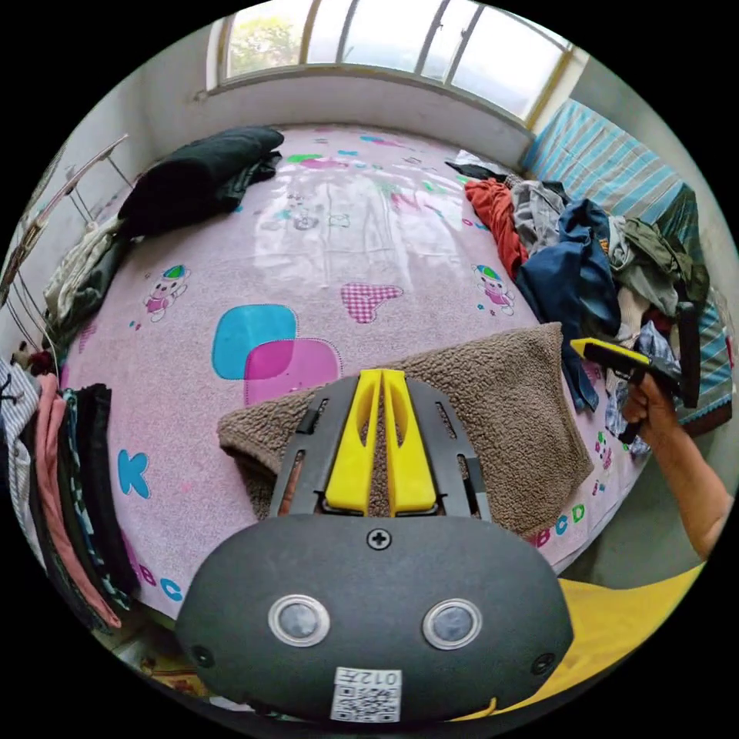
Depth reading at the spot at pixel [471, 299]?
0.404 meters
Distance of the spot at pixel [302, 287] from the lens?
0.348 meters
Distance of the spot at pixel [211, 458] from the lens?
0.238 meters
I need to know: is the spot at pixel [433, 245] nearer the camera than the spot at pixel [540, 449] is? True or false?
False
